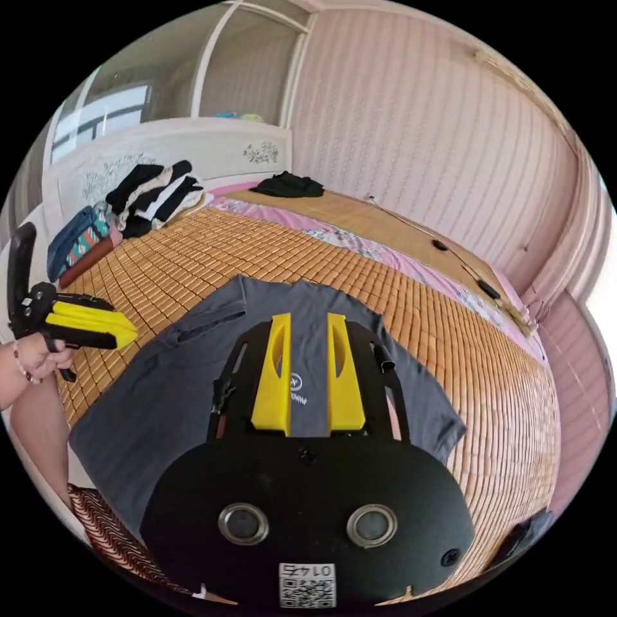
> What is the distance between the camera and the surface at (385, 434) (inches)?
about 2.1 in
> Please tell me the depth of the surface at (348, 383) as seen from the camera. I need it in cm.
about 7.1 cm
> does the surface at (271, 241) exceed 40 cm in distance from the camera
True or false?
true
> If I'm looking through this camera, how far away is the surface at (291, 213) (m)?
about 0.816 m
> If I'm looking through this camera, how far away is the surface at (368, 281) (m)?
about 0.490 m
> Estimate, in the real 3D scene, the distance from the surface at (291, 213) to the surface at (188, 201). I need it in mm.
about 513 mm
